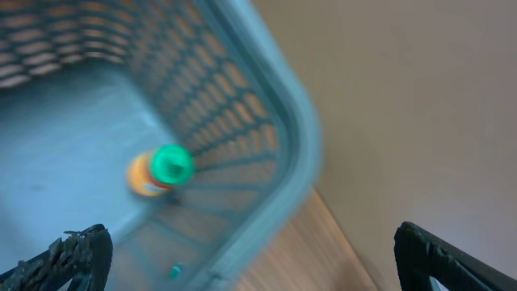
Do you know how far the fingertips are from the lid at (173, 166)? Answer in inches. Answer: 9.3 inches
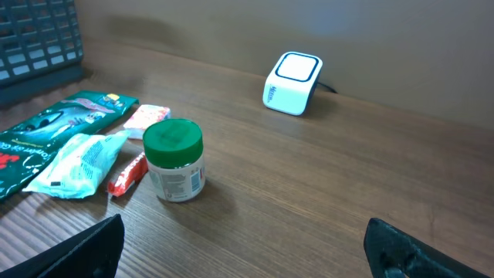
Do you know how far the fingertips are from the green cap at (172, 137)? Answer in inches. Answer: 7.8 inches
